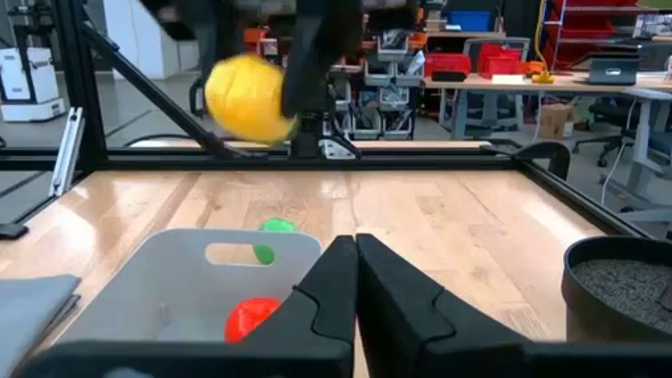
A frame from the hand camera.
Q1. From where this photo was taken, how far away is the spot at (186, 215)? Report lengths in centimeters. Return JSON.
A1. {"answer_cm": 53.9}

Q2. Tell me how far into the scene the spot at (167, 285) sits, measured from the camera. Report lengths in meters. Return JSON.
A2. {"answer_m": 0.340}

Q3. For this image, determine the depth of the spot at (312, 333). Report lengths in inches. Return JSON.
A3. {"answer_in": 2.3}

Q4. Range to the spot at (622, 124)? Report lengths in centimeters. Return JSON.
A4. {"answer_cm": 285.9}

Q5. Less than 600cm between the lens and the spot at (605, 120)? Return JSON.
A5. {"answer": true}

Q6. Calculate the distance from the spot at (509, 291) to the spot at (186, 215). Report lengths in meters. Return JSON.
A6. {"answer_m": 0.380}

